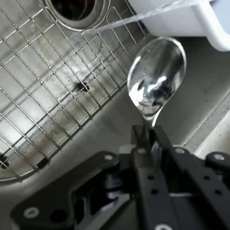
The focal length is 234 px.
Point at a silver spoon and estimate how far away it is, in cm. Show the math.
Location: (157, 70)
Edges: (133, 62), (176, 90)
Span in pixels = √((176 - 133)² + (90 - 62)²) = 51 px
True span ≈ 3.7 cm
Depth = focal length × true span / span in pixels = 234 × 3.7 / 51 = 17.0 cm
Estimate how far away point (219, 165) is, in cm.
11.4
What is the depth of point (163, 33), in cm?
42.5
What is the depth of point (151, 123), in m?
0.168
